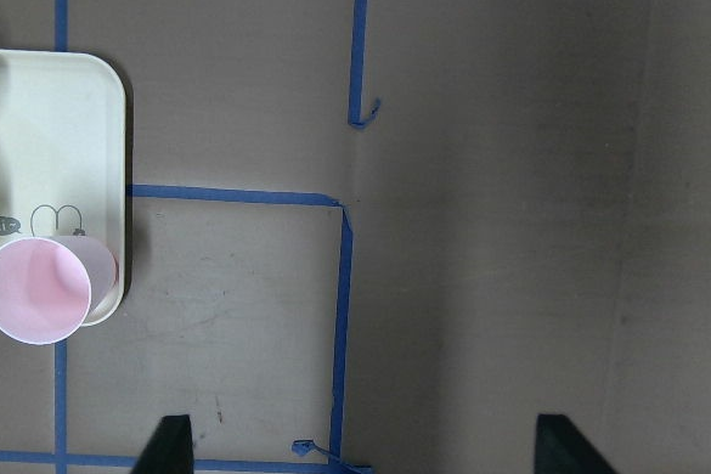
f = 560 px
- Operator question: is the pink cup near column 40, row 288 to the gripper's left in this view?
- Yes.
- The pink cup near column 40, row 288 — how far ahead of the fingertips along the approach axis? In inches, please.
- Around 11.2 in.
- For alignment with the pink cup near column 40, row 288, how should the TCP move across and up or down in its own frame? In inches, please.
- 9.5 in left and 1.1 in down.
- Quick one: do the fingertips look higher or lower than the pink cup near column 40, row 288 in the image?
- Lower.
